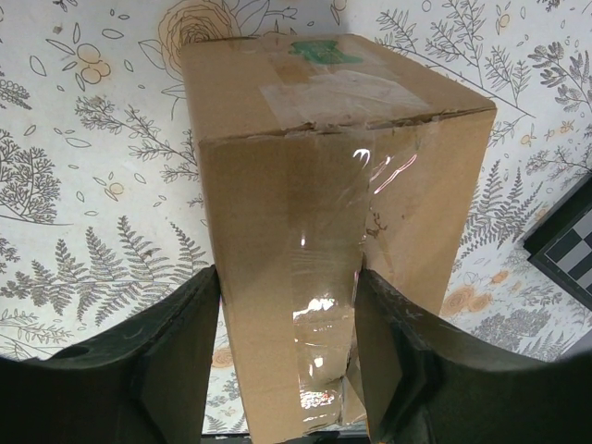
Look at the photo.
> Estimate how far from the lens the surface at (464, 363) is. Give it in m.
0.061 meters
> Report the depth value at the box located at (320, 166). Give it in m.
0.112 meters
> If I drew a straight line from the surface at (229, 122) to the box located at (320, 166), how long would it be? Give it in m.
0.028 meters
